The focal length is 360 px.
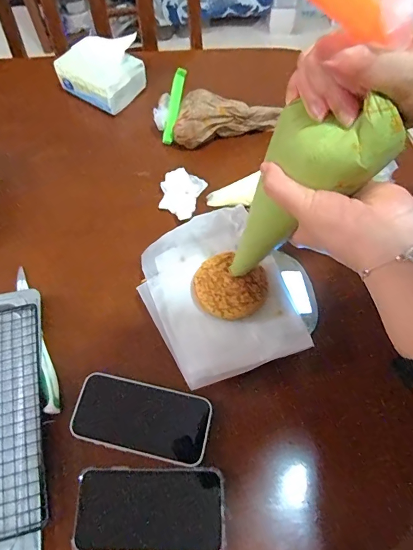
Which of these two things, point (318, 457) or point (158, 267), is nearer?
point (318, 457)

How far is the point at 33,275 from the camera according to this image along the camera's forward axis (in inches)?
19.46

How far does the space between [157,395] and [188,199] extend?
281 mm

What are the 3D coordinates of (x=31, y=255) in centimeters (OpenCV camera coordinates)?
(-25.8, -2.8, 51.5)

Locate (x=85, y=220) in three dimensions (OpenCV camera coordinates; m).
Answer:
(-0.187, -0.083, 0.548)

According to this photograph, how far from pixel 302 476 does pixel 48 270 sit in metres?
0.42

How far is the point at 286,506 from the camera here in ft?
1.16

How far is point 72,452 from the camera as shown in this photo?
36.9 cm

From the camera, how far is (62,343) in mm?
441

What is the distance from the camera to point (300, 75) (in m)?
0.26

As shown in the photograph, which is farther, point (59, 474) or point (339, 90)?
point (59, 474)

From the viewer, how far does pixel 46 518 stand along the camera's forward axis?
337 millimetres

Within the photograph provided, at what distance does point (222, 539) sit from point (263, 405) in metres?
0.14

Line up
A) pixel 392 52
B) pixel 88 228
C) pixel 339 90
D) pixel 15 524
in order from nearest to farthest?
pixel 392 52, pixel 339 90, pixel 15 524, pixel 88 228

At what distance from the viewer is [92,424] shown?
1.257 ft

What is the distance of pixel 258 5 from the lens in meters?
1.90

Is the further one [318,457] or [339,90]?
[318,457]

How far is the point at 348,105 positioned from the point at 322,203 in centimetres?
6.3

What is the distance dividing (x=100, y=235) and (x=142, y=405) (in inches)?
10.42

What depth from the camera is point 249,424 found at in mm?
393

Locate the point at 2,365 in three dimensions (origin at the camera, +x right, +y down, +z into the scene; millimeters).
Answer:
(-242, 108, 404)

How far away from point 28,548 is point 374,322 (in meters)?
0.43

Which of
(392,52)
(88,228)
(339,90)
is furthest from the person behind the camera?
(88,228)
